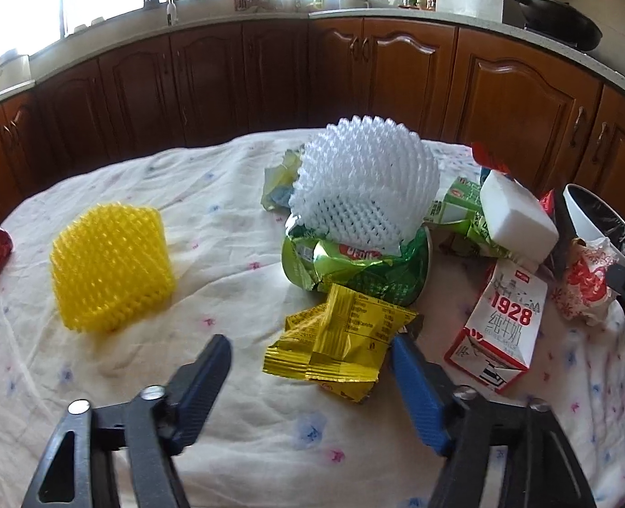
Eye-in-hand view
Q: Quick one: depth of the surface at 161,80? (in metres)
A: Roughly 0.976 m.
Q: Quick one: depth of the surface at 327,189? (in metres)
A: Roughly 0.140 m.
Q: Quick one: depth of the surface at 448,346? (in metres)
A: Roughly 0.150 m.
